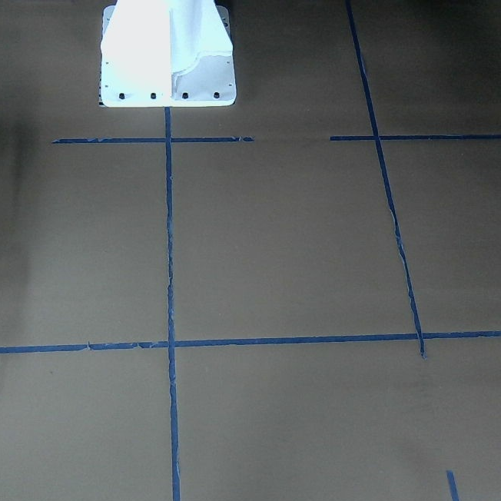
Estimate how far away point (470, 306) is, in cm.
88.3
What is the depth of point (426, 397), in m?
0.817
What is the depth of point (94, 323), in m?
0.840
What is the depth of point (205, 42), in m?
1.057
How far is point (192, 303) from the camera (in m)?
0.862
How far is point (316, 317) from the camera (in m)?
0.861
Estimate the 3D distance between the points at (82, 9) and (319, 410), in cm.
94.2
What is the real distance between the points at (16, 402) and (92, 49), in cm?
71.0
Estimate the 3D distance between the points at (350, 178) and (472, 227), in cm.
23.1
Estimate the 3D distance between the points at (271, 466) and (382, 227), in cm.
45.6
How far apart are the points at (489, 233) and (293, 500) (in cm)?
57.8
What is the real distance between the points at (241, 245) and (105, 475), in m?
0.424
